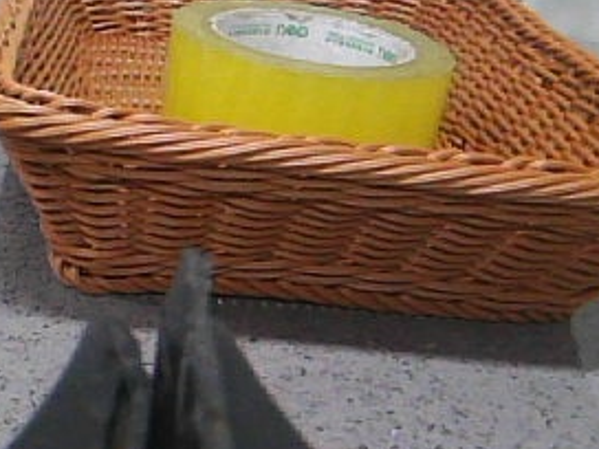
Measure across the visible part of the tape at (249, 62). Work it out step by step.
Physical size ≈ 10.5 cm
Edges: (167, 54), (448, 85)
Apparent size = √((448 − 167)² + (85 − 54)²) = 283 px
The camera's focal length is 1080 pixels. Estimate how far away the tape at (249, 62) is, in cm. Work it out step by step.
Depth = focal length × physical size ÷ apparent size = 1080 × 10.5 ÷ 283 = 40.1 cm
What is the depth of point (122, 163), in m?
0.296
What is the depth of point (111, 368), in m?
0.106
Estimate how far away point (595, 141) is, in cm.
40.0
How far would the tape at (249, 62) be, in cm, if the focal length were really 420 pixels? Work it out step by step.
Depth = focal length × physical size ÷ apparent size = 420 × 10.5 ÷ 283 = 15.6 cm
